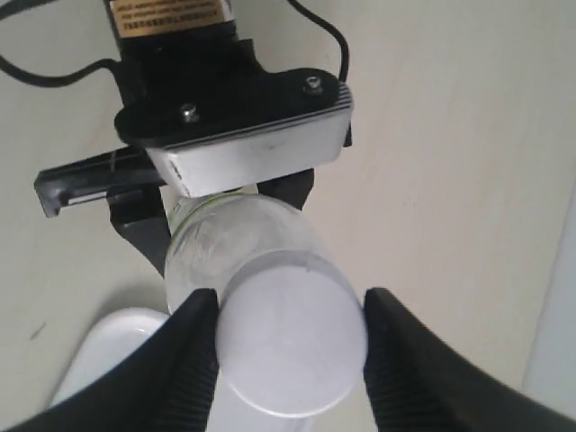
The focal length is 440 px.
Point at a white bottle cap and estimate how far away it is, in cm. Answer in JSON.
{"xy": [292, 339], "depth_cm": 9.8}
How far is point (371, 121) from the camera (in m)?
0.401
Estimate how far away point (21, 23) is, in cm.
28.9
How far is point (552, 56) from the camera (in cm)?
50.5
